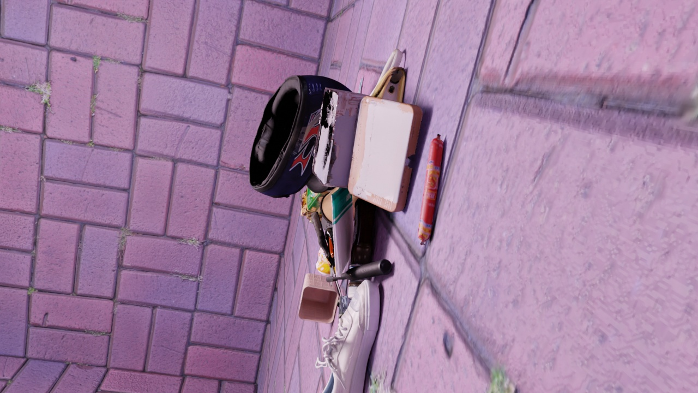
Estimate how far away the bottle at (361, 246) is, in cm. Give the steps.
Edges: (361, 199), (353, 291)
Physical span ≈ 18.2 cm
Apparent span = √((361 - 353)² + (291 - 199)²) = 92 px
Focal length ≈ 500 px
Depth = focal length × physical span / apparent span = 500 × 18.2 / 92 = 98.9 cm
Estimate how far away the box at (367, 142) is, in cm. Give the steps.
Edges: (376, 97), (357, 197)
Physical span ≈ 18.2 cm
Apparent span = √((376 - 357)² + (197 - 97)²) = 102 px
Depth = focal length × physical span / apparent span = 500 × 18.2 / 102 = 89.2 cm
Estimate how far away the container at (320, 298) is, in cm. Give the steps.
Edges: (323, 275), (315, 321)
Physical span ≈ 12.0 cm
Apparent span = √((323 - 315)² + (321 - 275)²) = 47 px
Depth = focal length × physical span / apparent span = 500 × 12.0 / 47 = 127.7 cm
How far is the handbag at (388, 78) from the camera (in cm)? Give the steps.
Edges: (397, 49), (387, 100)
Physical span ≈ 10.9 cm
Apparent span = √((397 - 387)² + (100 - 49)²) = 52 px
Depth = focal length × physical span / apparent span = 500 × 10.9 / 52 = 104.8 cm
